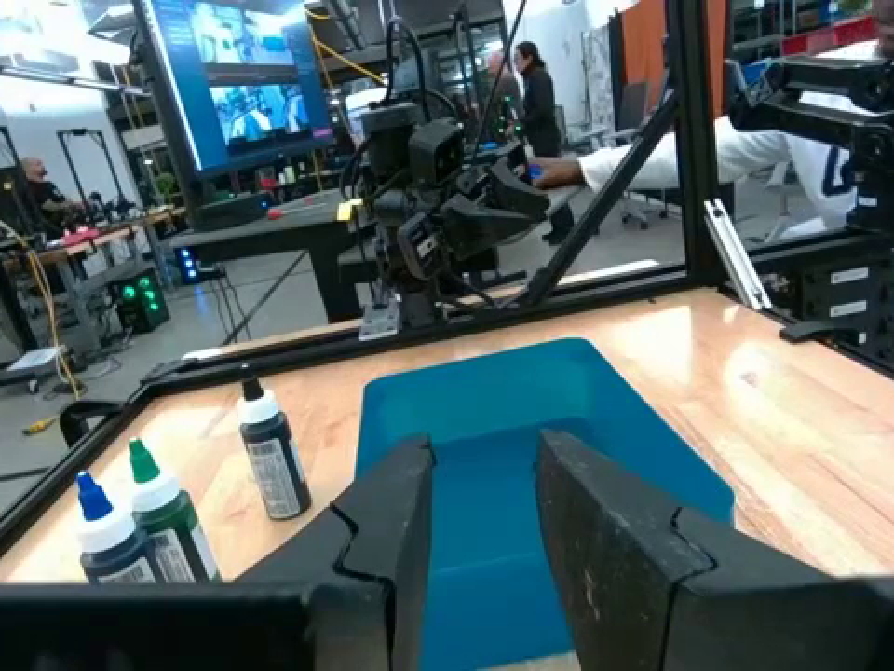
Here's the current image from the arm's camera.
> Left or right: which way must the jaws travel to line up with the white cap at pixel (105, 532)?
From what I can see, left.
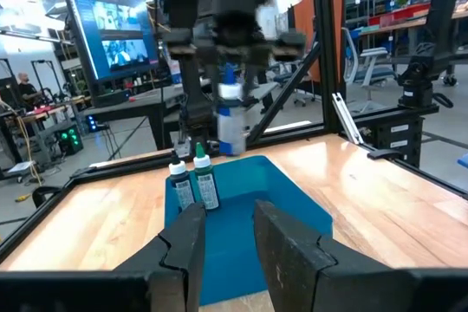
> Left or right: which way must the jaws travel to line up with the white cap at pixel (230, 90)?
From what I can see, right.
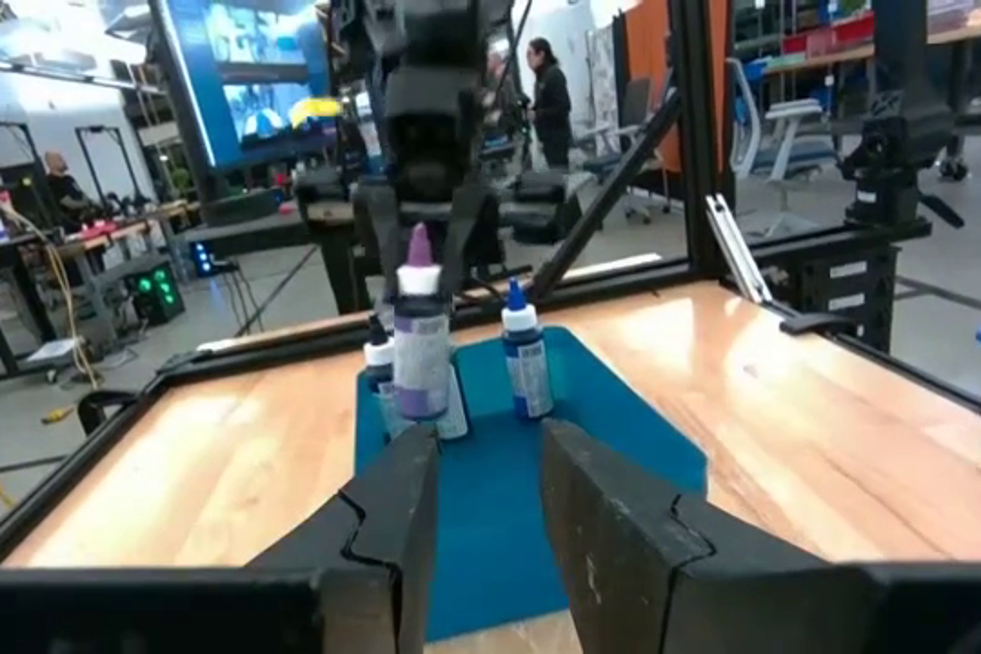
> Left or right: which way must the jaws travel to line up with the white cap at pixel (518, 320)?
From what I can see, right.
